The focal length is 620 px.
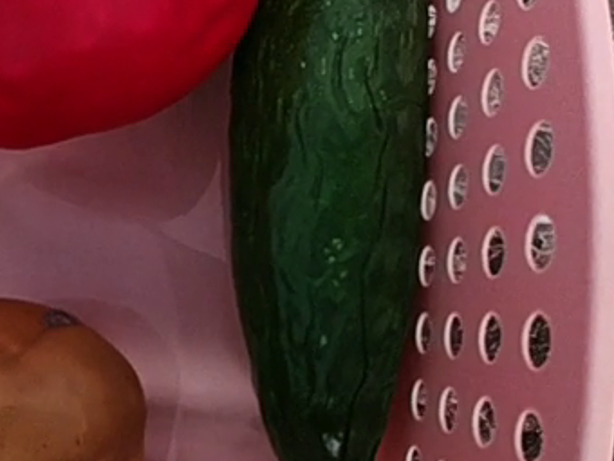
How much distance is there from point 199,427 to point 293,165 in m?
0.068

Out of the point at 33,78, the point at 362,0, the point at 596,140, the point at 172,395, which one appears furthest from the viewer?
the point at 172,395

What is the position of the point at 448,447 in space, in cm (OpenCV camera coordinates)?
(2.6, 4.0, 10.8)

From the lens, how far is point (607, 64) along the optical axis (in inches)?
3.06

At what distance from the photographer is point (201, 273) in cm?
14.7

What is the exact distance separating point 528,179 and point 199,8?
6.4 centimetres

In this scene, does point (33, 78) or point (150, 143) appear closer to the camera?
point (33, 78)

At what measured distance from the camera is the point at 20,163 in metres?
0.145

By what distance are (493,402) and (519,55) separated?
56mm

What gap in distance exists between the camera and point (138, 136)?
0.487 ft

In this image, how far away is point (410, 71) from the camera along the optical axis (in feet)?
0.391

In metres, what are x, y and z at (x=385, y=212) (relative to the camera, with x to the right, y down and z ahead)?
(0.015, -0.003, 0.115)

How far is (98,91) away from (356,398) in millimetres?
74

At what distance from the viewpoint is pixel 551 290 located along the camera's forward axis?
8.2 cm

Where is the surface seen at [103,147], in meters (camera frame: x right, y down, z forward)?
(-0.050, -0.021, 0.148)

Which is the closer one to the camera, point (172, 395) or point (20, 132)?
point (20, 132)

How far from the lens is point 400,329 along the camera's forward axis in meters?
0.118

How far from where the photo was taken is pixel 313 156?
0.115m

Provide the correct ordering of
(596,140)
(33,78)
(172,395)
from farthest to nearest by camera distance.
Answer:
(172,395) → (33,78) → (596,140)

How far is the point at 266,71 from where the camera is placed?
121 mm

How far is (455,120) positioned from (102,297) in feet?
0.298

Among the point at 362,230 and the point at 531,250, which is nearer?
the point at 531,250

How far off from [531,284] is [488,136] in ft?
0.096
